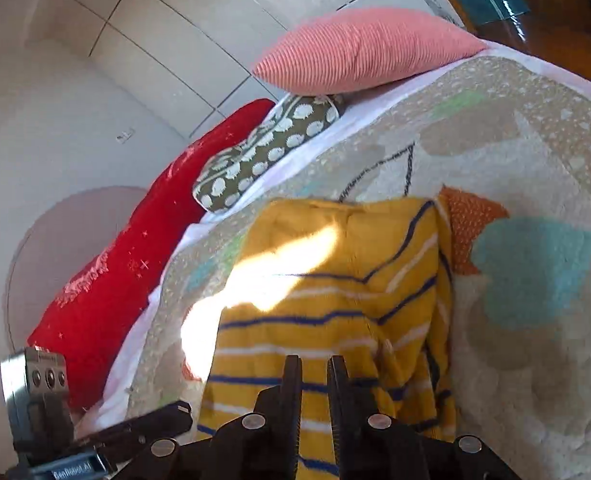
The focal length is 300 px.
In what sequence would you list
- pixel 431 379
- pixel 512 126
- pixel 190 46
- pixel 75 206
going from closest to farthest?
pixel 431 379
pixel 512 126
pixel 75 206
pixel 190 46

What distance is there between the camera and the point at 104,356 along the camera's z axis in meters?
0.691

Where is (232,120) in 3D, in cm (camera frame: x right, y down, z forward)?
(-26.5, -51.1, 116.9)

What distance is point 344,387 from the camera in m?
0.092

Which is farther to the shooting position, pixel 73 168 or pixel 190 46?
pixel 190 46

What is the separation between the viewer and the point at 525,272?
0.483 ft

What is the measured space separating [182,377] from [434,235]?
39.5 centimetres

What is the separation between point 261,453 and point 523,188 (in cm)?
24.4

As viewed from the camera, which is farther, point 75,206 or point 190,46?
point 190,46

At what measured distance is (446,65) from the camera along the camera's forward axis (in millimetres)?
430

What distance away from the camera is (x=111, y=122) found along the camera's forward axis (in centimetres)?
183.8

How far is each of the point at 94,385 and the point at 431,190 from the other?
95.7 cm

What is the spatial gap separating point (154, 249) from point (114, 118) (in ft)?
5.896

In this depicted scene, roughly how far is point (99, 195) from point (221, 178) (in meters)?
1.450

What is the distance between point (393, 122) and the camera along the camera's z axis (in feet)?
1.329

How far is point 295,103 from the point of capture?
0.594 meters

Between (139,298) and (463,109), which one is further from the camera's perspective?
(139,298)

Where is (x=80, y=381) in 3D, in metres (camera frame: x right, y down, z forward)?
(-0.643, 0.379, 0.622)

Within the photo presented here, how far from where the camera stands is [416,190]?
0.279 metres

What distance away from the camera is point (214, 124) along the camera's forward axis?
7.448ft

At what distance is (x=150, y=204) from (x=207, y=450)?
89.8 centimetres

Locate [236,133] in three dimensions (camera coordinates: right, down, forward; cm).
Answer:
(-22.5, -41.3, 107.3)

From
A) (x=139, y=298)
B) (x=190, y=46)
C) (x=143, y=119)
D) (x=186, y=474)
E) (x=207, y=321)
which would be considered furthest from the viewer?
(x=143, y=119)
